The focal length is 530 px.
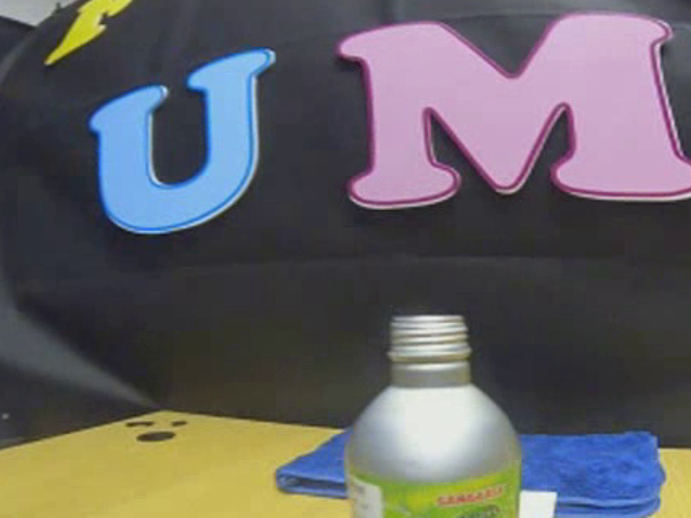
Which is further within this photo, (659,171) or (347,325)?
(347,325)

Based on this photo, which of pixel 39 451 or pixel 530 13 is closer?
pixel 530 13

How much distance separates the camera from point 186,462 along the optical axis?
54.4 cm

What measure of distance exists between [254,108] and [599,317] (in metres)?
0.489

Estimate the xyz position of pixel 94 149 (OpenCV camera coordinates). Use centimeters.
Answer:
(-38.4, -21.2, 71.0)

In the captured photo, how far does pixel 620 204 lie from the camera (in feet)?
1.487

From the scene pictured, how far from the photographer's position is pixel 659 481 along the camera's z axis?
324mm

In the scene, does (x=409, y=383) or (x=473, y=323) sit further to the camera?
(x=473, y=323)

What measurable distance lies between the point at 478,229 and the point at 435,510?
41.4 cm

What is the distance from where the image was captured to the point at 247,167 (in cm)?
62.4

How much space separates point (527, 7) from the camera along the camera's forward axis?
19.06 inches

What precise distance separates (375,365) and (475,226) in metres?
0.214

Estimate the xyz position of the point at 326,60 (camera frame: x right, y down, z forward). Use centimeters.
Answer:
(-3.2, -27.9, 58.9)

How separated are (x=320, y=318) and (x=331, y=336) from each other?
28 millimetres

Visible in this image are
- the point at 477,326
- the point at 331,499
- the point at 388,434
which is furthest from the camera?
the point at 477,326

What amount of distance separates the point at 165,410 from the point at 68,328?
0.730 feet

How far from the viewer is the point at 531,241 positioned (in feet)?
1.629

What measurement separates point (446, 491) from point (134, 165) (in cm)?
67.4

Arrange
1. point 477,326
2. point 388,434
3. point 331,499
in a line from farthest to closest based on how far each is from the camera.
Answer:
point 477,326, point 331,499, point 388,434

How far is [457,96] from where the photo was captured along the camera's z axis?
521 mm

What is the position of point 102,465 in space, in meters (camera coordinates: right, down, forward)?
(-0.317, 0.265, 0.543)

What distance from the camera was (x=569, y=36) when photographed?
0.465 meters

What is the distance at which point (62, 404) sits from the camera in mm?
684
